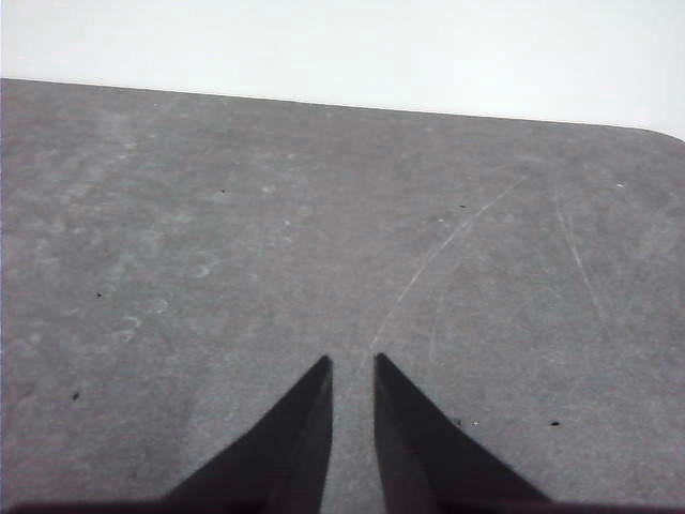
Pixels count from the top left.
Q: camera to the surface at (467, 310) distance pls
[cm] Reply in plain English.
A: Roughly 33.9 cm from the viewpoint.
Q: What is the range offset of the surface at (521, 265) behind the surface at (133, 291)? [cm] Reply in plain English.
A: It's 7.2 cm farther away.
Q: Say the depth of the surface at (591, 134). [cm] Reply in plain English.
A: It's roughly 70.5 cm from the lens.
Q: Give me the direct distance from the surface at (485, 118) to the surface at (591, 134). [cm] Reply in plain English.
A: Best guess: 15.3 cm.
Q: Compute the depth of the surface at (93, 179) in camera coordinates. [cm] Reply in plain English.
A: Depth: 45.0 cm.
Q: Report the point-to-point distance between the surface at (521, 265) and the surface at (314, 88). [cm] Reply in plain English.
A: It comes to 42.7 cm.
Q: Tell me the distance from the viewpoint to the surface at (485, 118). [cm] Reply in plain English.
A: Its depth is about 71.7 cm.
